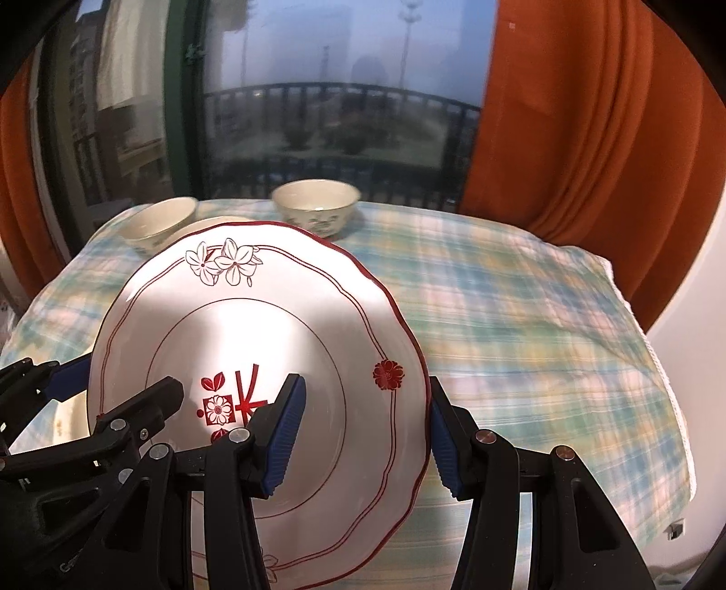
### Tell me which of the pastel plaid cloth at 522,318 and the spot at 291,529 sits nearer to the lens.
Should be the spot at 291,529.

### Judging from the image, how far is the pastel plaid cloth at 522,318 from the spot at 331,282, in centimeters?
Looks like 30.4 cm.

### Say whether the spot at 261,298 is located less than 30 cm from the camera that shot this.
Yes.

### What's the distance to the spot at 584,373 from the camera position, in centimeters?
Close to 26.1 cm.

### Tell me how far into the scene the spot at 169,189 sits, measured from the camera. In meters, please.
About 0.584 m from the camera.

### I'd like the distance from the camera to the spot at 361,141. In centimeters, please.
Looks like 57.4 cm.

